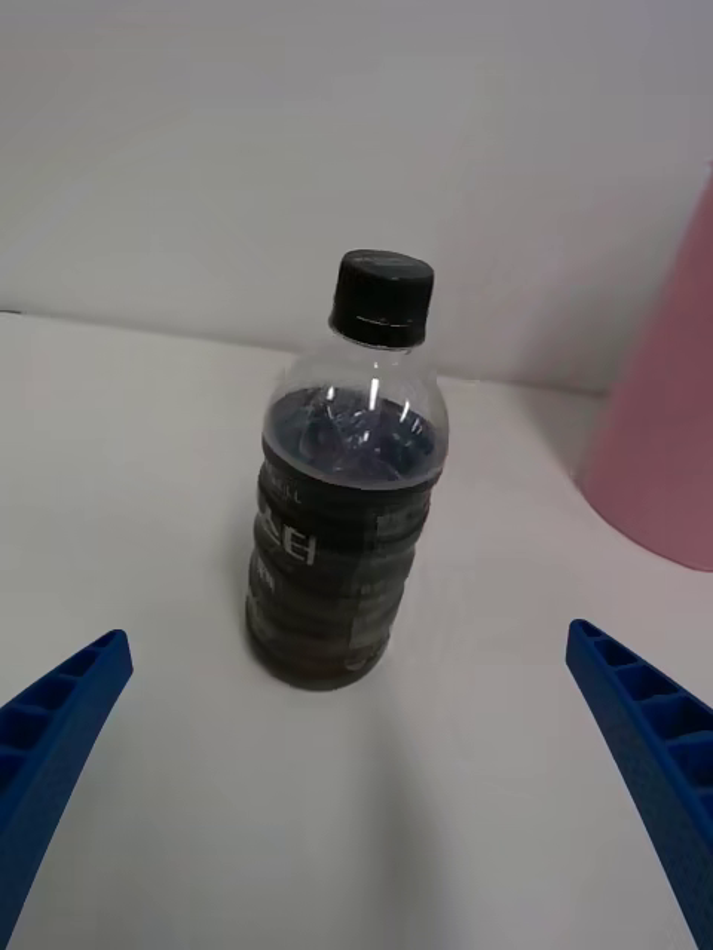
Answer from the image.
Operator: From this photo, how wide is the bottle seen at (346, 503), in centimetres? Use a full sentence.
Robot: From the image, the width of the bottle seen at (346, 503) is estimated at 6.4 centimetres.
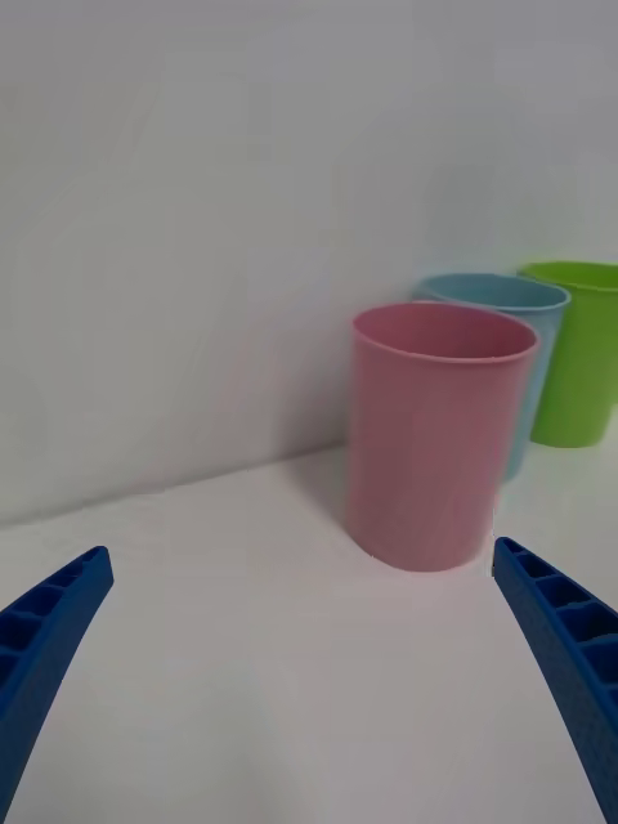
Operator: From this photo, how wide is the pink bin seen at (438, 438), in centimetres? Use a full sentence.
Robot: From the image, the width of the pink bin seen at (438, 438) is estimated at 14.6 centimetres.
